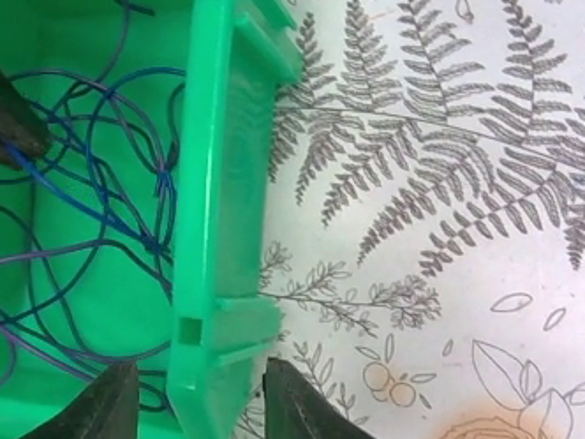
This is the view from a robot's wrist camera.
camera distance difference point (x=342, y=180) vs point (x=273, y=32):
4.1 cm
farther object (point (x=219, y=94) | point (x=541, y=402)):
point (x=541, y=402)
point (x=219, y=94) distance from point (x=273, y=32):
3.9 cm
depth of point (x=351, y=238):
24.6 cm
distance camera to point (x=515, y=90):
23.9 cm
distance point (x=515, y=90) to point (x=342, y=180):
6.2 cm
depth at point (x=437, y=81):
24.6 cm
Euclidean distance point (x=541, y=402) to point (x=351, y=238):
8.1 cm
